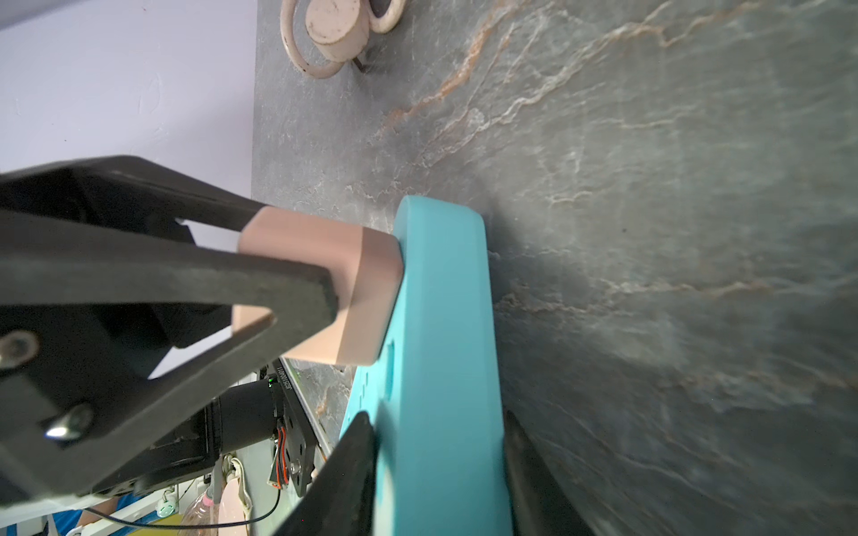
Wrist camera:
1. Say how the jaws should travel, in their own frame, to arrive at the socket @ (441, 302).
2mm to the right; 37mm up; 13mm forward
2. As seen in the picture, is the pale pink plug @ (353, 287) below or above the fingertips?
above
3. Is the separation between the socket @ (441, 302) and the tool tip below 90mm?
yes
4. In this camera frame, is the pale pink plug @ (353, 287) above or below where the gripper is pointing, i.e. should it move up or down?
up
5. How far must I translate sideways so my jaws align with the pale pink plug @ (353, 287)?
23mm to the left
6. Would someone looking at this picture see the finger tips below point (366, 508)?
no
